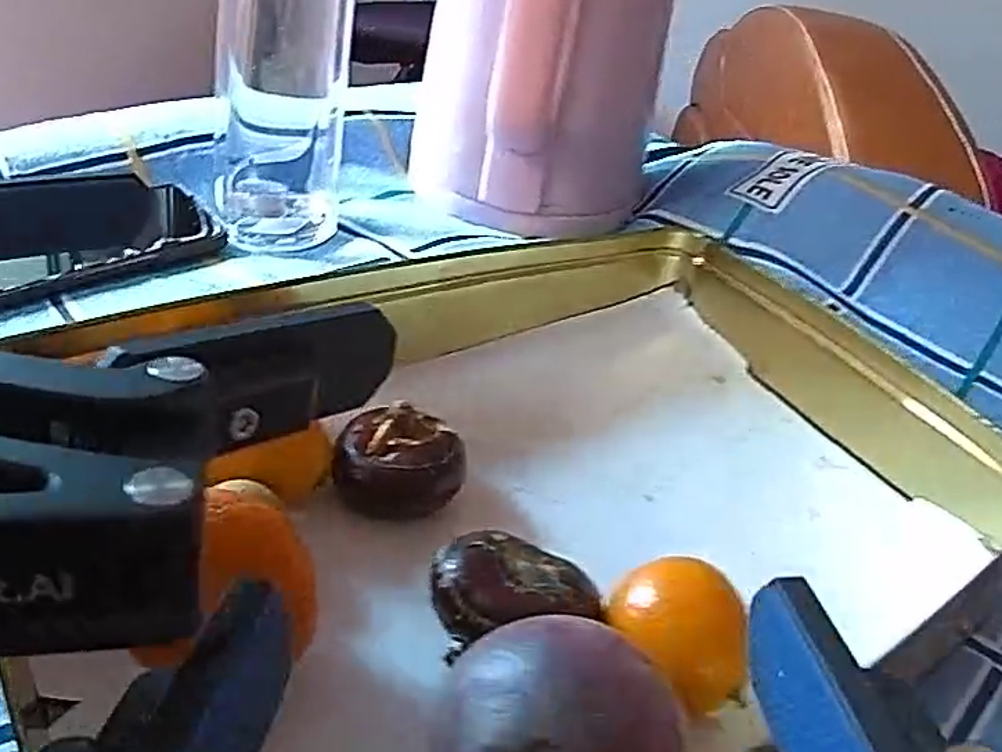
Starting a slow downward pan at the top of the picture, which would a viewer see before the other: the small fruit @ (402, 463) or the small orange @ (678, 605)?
the small fruit
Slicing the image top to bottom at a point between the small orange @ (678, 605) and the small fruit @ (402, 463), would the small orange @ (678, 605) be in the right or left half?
right
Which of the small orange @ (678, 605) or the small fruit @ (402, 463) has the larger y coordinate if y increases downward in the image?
the small orange
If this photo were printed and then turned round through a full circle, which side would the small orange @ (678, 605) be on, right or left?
right
